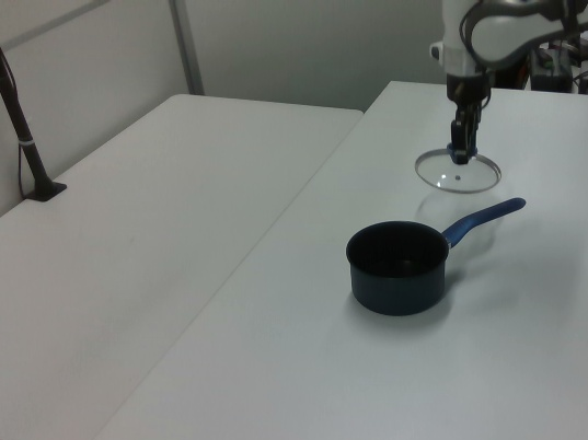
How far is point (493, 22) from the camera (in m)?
0.983
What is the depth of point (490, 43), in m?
0.997
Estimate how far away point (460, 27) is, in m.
1.102
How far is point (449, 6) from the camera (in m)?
1.093
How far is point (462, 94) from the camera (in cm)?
117.8
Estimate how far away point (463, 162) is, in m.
1.257
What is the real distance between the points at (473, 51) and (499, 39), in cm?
5.2
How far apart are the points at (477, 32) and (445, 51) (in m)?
0.157
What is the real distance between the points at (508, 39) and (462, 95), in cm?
20.0
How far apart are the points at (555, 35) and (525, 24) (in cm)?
4.7
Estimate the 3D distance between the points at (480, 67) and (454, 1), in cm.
11.9
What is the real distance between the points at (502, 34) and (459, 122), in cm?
22.5
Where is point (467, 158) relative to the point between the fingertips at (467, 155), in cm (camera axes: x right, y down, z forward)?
-0.6, 1.0, -3.6
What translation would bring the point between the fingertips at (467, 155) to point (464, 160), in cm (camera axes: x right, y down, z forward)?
-1.1, 1.5, -4.0
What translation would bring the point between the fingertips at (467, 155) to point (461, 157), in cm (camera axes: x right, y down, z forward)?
-1.7, 0.9, -4.1
